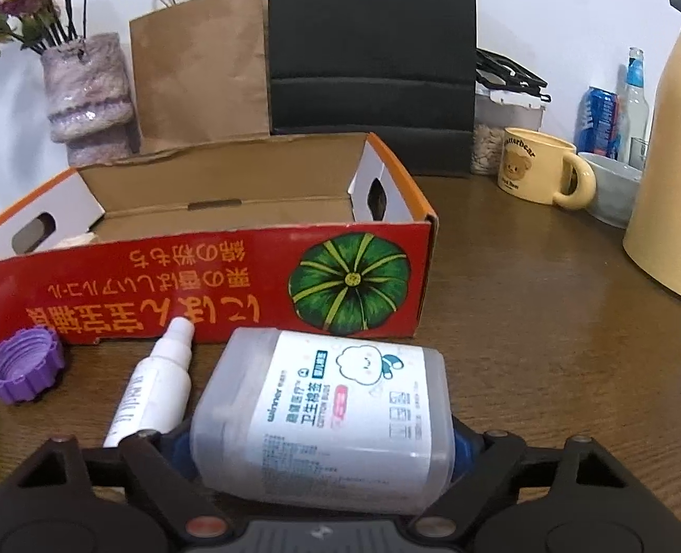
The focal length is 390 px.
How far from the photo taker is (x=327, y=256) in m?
0.179

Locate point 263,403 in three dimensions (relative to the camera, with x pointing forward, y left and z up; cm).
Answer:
(10.5, 2.2, -3.6)

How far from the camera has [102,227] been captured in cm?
36.0

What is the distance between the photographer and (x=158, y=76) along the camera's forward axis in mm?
460

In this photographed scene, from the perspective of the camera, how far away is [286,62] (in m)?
0.417

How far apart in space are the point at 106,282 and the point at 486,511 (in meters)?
0.195

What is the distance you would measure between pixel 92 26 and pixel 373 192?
561mm

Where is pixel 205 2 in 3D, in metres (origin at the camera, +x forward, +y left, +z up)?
(0.410, 0.174, 0.381)

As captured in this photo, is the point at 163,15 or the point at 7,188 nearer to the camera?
the point at 163,15

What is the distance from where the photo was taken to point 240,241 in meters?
0.172

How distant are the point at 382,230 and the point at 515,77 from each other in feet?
1.322

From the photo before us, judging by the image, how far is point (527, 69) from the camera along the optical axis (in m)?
0.514

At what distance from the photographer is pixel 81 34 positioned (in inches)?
14.25

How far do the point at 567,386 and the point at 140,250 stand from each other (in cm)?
23.0

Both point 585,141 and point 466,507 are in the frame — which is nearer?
point 466,507

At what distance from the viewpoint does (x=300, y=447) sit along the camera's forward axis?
9.6 centimetres

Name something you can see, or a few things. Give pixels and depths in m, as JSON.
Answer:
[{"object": "purple cap", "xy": [26, 364], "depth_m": 0.167}, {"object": "red carton", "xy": [196, 278], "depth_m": 0.181}, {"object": "counter", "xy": [558, 341], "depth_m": 0.210}, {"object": "translucent cotton-swab box", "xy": [322, 414], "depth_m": 0.104}, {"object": "white spray bottle", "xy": [154, 388], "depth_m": 0.143}]

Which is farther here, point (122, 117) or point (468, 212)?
point (122, 117)
